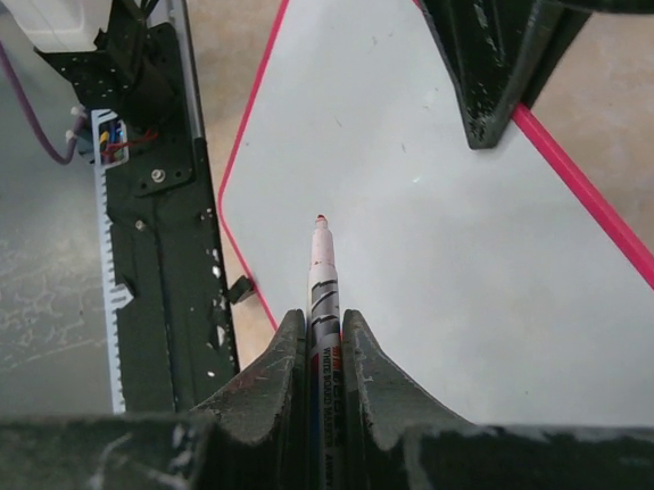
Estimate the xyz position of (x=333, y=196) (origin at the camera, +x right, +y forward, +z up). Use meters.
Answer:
(0.004, 0.306, 0.030)

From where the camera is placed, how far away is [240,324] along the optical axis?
454mm

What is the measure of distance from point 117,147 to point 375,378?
1.672ft

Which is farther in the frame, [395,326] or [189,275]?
[189,275]

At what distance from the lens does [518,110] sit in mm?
194

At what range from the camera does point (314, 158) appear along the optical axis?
0.31 m

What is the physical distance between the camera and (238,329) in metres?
0.45

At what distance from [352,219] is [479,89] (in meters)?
0.12

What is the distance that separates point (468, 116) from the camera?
20.6 centimetres

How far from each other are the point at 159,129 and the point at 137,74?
0.237 ft

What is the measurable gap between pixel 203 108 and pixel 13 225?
252 millimetres

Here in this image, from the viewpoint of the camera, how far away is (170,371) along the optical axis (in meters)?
0.46

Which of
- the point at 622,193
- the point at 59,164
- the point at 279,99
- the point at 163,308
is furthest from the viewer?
the point at 59,164

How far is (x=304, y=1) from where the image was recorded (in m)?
0.29

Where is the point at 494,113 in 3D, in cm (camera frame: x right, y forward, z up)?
(6.7, 19.5, 5.3)

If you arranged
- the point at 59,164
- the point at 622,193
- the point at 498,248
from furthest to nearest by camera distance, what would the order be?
the point at 59,164 > the point at 622,193 > the point at 498,248

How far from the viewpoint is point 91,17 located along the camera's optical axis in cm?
38.4

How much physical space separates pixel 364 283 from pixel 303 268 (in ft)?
0.22

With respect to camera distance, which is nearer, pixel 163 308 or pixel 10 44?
pixel 163 308

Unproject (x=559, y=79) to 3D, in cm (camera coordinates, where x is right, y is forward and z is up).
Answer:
(20.3, 42.4, 14.5)

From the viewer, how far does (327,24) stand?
0.895 ft

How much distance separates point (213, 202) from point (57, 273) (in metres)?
0.18

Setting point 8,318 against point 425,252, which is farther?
point 8,318
